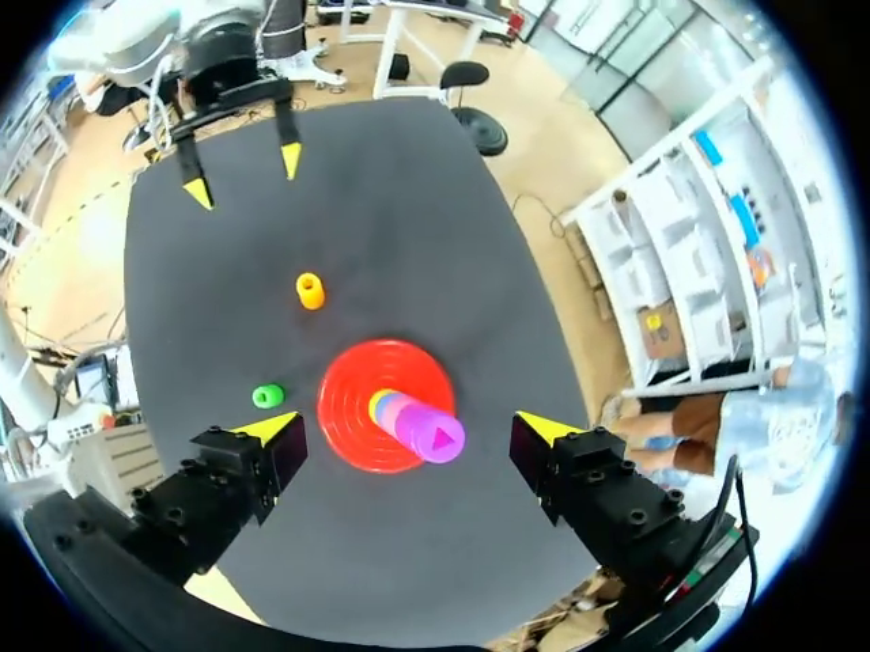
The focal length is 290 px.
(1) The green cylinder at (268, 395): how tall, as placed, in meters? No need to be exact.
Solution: ~0.05 m
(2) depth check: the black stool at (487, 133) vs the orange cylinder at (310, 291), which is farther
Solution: the black stool
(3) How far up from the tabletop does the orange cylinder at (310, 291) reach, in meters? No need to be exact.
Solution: ~0.05 m
